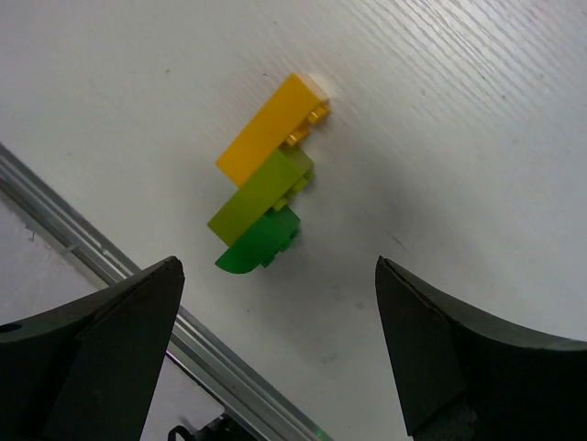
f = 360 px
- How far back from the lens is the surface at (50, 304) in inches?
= 12.2
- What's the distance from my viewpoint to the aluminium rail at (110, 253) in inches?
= 11.0
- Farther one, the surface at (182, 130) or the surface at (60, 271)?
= surface at (60, 271)
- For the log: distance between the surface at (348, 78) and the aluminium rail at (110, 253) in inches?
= 8.6
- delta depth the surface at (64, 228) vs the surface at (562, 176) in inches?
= 4.0
